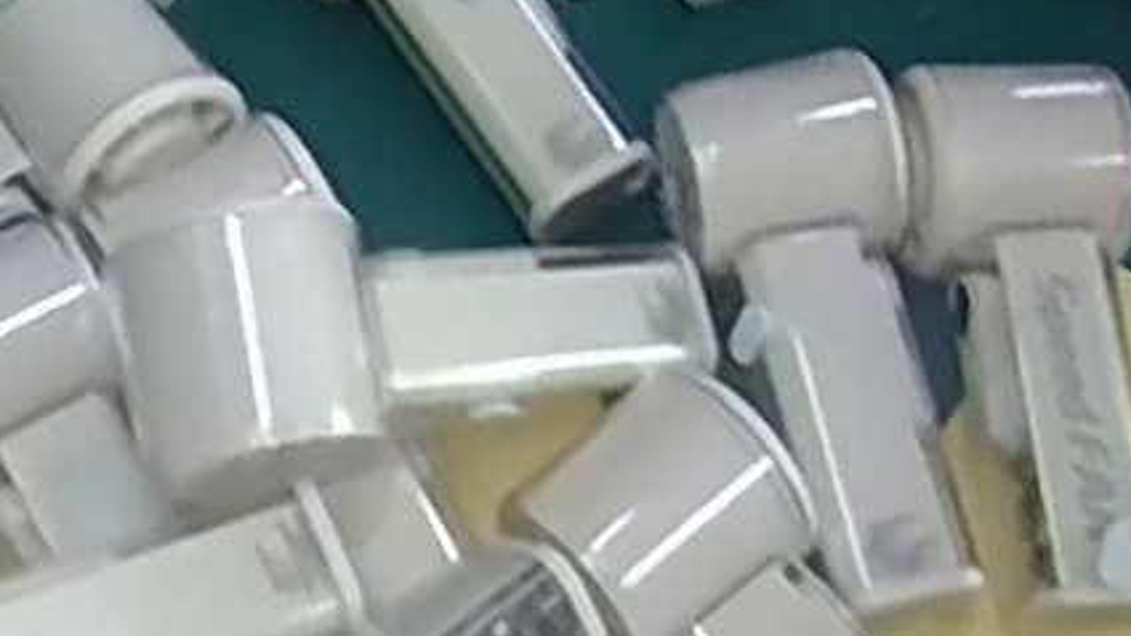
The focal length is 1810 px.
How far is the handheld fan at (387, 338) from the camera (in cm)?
44.2
